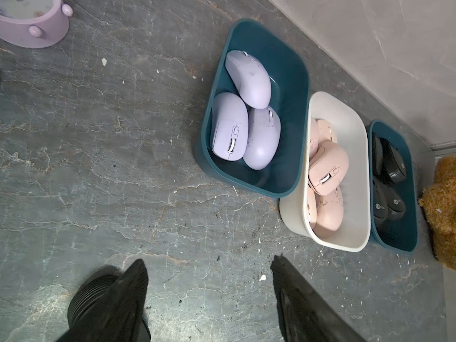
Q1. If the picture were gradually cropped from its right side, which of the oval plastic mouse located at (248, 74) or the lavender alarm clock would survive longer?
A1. the lavender alarm clock

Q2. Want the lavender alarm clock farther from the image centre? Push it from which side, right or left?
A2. right

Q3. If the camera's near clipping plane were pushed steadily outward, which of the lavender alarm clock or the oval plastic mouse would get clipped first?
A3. the lavender alarm clock

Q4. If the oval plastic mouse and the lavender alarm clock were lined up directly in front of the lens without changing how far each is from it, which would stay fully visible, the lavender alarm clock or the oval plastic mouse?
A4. the lavender alarm clock

